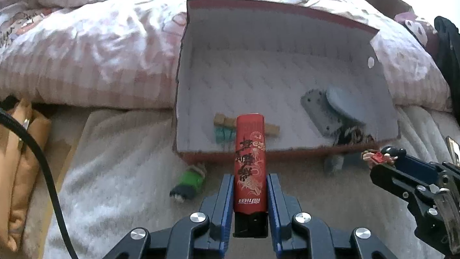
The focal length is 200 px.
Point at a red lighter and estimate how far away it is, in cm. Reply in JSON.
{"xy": [251, 198], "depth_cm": 10.7}
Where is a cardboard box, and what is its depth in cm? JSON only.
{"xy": [249, 56], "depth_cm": 27.3}
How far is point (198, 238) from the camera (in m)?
0.070
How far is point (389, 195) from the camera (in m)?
0.202
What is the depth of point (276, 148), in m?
0.230
